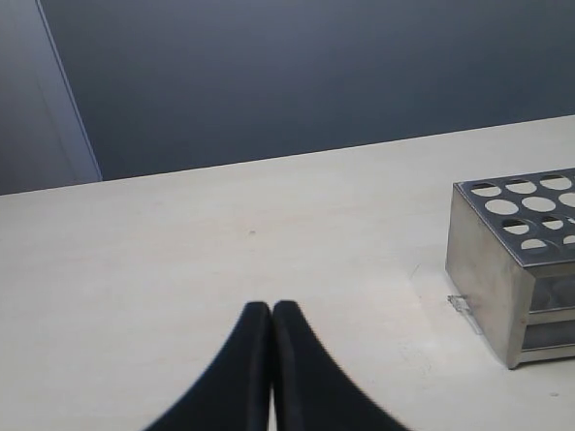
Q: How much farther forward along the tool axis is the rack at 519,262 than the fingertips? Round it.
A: 7 inches forward.
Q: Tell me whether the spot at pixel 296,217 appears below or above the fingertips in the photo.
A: The spot at pixel 296,217 appears above the fingertips in the photo.
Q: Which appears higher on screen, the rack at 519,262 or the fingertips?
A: The rack at 519,262 is higher in the frame.
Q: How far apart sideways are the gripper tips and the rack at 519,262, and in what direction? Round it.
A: Best guess: 6 inches right.
